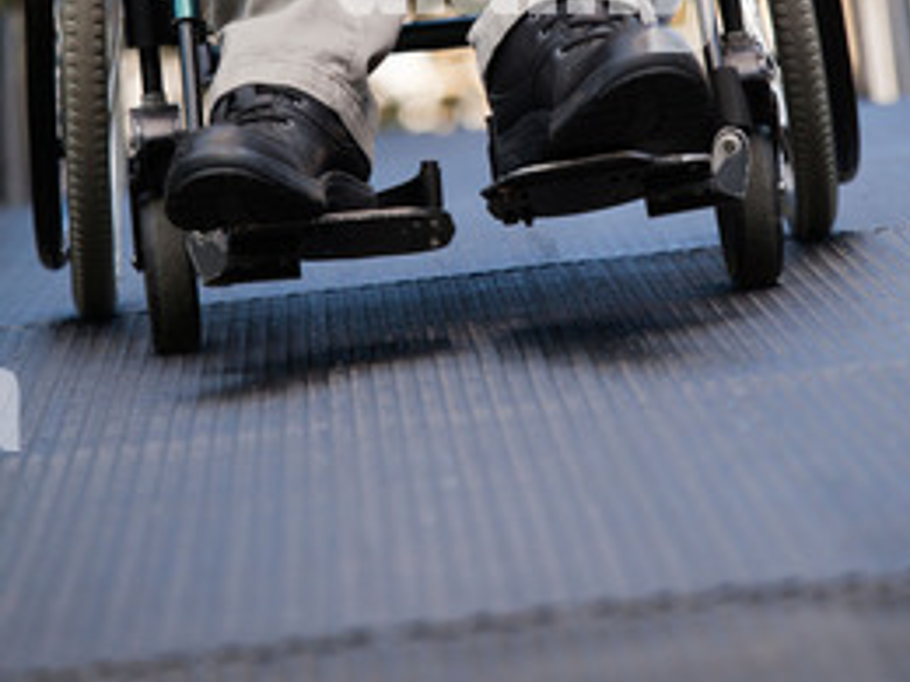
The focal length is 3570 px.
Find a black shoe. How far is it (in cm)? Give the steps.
Location: (593, 89)
Endpoints: (488, 92), (705, 89)
Span in pixels = √((705 − 488)² + (92 − 89)²) = 217 px
Actual span ≈ 15.9 cm
Distance = focal length × actual span / span in pixels = 3570 × 15.9 / 217 = 261.6 cm
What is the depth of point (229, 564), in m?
2.221
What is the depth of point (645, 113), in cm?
260.6
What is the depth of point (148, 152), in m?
2.759
